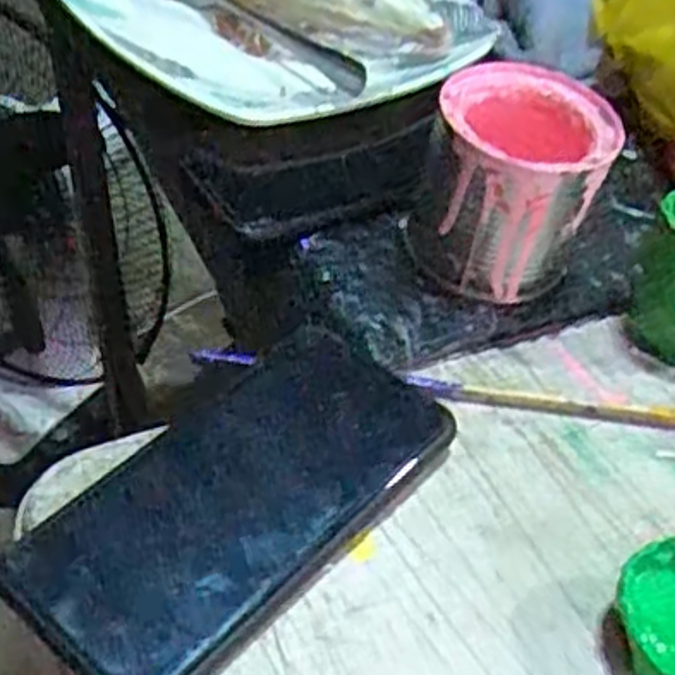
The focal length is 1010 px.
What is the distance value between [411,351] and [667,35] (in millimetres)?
216

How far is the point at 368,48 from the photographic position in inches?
20.04

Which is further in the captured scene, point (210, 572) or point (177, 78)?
point (177, 78)

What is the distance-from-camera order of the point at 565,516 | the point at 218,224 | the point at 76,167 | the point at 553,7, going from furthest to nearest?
the point at 76,167 → the point at 553,7 → the point at 218,224 → the point at 565,516

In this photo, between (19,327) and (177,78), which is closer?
(177,78)

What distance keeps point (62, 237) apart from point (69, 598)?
2.985ft

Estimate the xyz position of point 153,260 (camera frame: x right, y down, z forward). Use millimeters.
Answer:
(-162, -68, 877)

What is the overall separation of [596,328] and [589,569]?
0.414 feet

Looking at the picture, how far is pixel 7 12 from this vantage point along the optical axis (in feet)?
2.91

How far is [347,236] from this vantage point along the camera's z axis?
1.470 feet

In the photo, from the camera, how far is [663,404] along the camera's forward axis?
41.4 centimetres

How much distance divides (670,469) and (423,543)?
106mm

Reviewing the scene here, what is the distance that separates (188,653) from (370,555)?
2.91 inches

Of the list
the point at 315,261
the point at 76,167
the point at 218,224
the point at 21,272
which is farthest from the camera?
the point at 21,272

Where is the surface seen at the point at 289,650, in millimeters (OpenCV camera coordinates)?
(-15, 98, 313)

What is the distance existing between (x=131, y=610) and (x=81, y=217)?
2.897ft

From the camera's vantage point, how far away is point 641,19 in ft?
1.69

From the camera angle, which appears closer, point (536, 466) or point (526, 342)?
point (536, 466)

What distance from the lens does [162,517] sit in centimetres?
32.6

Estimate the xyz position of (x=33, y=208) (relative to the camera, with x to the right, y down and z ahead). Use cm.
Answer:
(-34.6, -14.7, 112.4)

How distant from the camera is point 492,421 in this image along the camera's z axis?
39.7 cm

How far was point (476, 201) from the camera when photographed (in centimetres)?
40.2

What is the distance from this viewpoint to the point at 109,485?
1.107 ft
